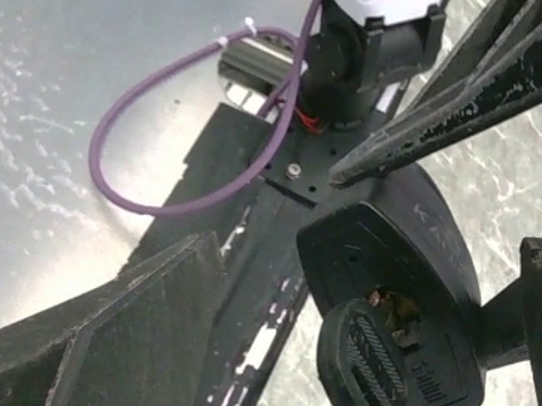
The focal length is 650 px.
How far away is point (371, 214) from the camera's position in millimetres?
139

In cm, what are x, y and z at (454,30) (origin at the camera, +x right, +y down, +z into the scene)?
(18.7, -17.6, 63.4)

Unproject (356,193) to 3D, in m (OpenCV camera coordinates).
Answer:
(0.020, -0.002, 0.147)

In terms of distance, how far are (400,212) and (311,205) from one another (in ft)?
1.24

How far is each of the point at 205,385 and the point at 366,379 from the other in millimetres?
354

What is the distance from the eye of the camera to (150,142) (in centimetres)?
52.8

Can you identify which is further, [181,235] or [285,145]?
[285,145]

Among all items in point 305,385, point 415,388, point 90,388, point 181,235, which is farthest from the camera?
point 181,235

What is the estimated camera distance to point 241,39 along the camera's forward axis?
578mm

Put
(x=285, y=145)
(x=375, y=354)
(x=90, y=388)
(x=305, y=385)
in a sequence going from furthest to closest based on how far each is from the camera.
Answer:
(x=285, y=145) → (x=305, y=385) → (x=375, y=354) → (x=90, y=388)

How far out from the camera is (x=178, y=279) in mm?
129

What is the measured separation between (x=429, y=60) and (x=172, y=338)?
38.0 centimetres

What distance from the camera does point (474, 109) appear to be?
0.462 ft

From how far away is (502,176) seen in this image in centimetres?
56.5

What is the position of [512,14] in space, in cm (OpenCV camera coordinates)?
(6.6, -5.2, 16.8)

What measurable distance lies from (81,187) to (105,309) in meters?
0.42

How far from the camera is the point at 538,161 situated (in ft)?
1.90

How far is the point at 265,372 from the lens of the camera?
46.8cm

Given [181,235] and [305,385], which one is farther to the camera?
[181,235]

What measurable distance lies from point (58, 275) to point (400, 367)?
383 millimetres

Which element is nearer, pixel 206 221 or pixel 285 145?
pixel 206 221

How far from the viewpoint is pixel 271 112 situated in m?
0.56
